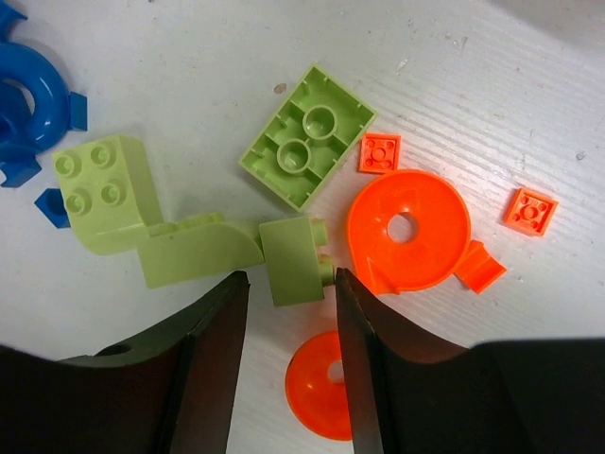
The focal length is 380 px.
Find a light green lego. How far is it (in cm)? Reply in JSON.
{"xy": [299, 271], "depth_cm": 13.7}
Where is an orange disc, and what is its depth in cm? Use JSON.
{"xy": [316, 399], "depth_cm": 15.8}
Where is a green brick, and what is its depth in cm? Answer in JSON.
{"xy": [322, 120], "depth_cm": 14.5}
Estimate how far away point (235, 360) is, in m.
0.118
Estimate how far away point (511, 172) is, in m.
0.157
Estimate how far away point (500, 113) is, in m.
0.155
